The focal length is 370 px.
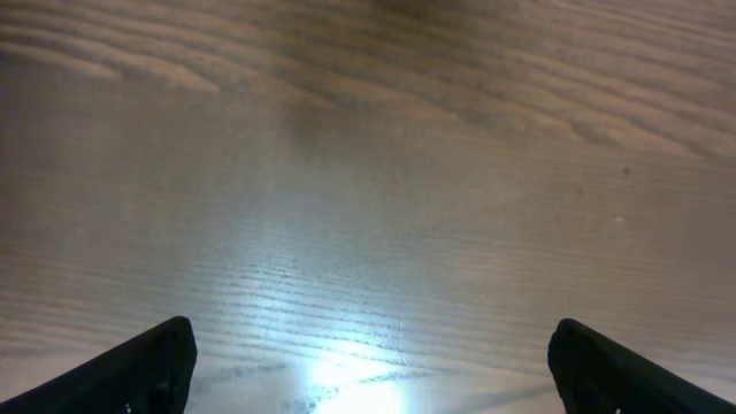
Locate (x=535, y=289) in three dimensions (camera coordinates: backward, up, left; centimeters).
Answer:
(-27.3, -6.0, -12.1)

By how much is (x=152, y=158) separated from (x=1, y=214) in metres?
0.100

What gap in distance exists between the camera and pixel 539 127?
0.851ft

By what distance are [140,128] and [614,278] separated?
34.8 centimetres

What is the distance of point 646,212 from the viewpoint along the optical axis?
274 millimetres

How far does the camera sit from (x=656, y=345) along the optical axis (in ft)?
0.945

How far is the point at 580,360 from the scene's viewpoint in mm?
82

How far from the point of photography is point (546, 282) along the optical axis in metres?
0.274

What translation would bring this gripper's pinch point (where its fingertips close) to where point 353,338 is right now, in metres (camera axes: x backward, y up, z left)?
(-0.170, -0.059, 0.011)

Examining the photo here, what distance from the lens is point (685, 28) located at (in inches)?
10.27

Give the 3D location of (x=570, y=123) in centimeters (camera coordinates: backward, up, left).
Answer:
(-26.1, 5.9, -14.1)

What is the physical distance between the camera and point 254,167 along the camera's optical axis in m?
0.245

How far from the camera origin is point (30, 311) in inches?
9.55

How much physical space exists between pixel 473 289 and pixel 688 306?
0.174 meters

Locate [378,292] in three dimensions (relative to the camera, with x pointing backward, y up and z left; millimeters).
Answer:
(-263, -60, -5)

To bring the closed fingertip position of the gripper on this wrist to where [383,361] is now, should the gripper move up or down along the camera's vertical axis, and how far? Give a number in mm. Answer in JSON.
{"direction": "down", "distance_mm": 77}

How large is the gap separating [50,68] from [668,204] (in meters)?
0.430

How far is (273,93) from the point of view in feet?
0.791

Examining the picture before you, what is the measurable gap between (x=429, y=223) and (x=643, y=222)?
16.3 cm

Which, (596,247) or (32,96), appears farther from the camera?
(596,247)

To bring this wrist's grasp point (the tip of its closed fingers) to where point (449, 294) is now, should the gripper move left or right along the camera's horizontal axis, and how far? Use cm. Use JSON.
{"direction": "right", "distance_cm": 5.7}

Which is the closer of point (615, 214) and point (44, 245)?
point (44, 245)

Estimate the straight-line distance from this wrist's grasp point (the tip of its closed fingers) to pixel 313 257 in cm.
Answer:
16.5

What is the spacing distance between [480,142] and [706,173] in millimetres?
177
